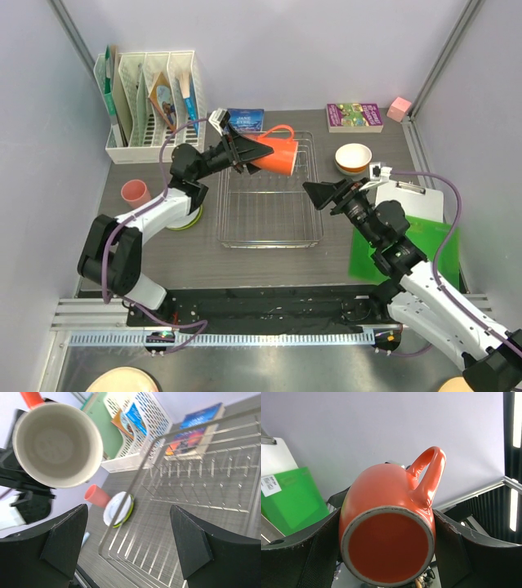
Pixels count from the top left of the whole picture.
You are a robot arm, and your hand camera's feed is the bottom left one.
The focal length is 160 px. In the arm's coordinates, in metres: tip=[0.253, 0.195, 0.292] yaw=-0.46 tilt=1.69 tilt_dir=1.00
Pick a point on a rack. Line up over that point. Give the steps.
Rack: pixel (195, 486)
Going straight down, the gripper lands at: (231, 586)
Error right in the picture ≈ 0.021 m (as if seen from straight overhead; perspective puts the point's pixel left of the landing spot)
Error up in the picture ≈ 0.247 m
Picture right, in the arm's axes = (cos(yaw), sin(yaw)) = (cos(-0.46), sin(-0.46)) = (0.896, -0.444)
Picture up, in the arm's axes = (-sin(yaw), cos(yaw)) = (0.444, 0.896)
Move = error right · picture right + error up · picture up = 0.021 · (0.896, -0.444) + 0.247 · (0.444, 0.896) = (0.128, 0.212) m
New position = tip + move = (0.253, 0.195) + (0.128, 0.212) = (0.381, 0.407) m
Length of the move = √(0.128² + 0.212²) = 0.248 m
Lined up already (within 0.02 m)? 0.248 ≥ 0.02, so no
